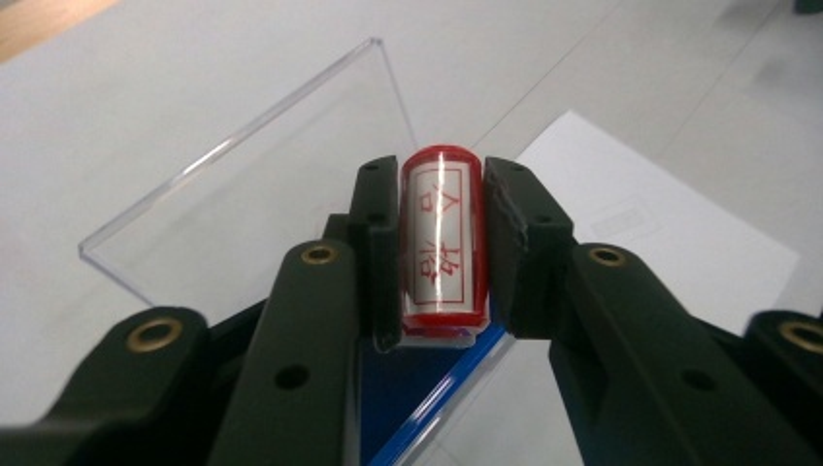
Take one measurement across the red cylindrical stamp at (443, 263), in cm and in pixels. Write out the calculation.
Actual size: about 4.9 cm
Endpoints: (440, 146), (446, 338)
Apparent size = sqrt((446 - 440)^2 + (338 - 146)^2) = 192 px
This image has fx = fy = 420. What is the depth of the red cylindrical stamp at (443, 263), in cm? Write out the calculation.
Distance from the camera = focal length * actual size / apparent size = 420 * 4.9 / 192 = 10.7 cm
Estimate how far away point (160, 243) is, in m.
0.236
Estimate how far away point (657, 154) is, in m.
0.260
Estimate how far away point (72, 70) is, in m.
0.295
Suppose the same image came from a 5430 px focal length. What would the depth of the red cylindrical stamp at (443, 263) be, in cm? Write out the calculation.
Distance from the camera = focal length * actual size / apparent size = 5430 * 4.9 / 192 = 138.6 cm
